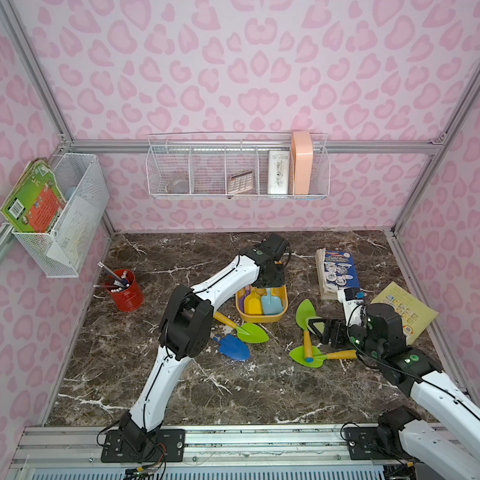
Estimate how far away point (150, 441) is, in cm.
64.7
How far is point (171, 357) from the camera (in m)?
0.608
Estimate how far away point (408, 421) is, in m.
0.646
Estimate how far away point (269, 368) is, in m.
0.878
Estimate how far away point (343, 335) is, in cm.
71.0
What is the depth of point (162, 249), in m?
1.182
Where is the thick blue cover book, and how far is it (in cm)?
(337, 270), 107.3 cm
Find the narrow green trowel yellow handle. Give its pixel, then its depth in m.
(306, 310), 0.985 m
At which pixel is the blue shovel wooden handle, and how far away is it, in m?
(231, 346), 0.918 m
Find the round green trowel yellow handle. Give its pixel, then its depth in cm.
(298, 353), 89.4 cm
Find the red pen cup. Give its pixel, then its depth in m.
(121, 283), 0.974 m
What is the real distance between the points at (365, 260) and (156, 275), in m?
0.788
